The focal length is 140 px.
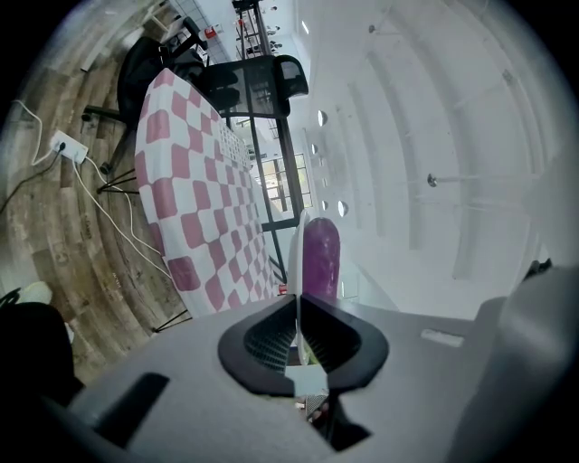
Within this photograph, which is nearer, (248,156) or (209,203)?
(209,203)

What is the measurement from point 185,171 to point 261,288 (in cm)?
61.4

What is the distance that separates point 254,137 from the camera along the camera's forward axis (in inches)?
33.42

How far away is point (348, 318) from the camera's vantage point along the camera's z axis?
0.066 metres

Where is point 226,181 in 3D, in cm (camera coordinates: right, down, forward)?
(-26.6, -20.2, 51.7)

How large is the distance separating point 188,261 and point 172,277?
0.066m

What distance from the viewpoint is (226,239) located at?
0.467m

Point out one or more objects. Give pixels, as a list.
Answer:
- eggplant (321,258)

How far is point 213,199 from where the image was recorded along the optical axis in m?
0.421

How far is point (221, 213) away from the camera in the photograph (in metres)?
0.458

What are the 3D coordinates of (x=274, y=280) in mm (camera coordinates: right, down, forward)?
(-117, 362, 933)

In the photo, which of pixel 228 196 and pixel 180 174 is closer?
pixel 180 174

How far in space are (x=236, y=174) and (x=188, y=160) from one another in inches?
12.91

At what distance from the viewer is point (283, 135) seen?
77.1 centimetres

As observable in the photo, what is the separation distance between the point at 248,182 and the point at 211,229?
479 mm

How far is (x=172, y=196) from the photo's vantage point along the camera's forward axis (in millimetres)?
252

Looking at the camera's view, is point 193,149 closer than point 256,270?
Yes

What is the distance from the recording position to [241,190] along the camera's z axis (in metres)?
0.662
